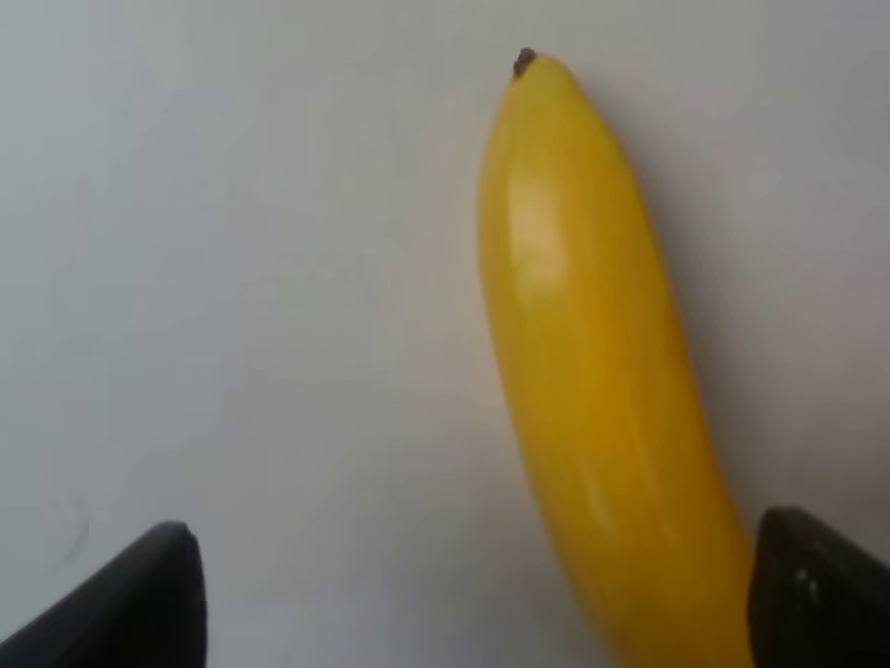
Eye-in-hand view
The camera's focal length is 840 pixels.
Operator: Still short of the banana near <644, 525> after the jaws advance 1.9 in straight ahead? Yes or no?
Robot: No
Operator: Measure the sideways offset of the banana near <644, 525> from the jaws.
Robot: Right by 1.2 in
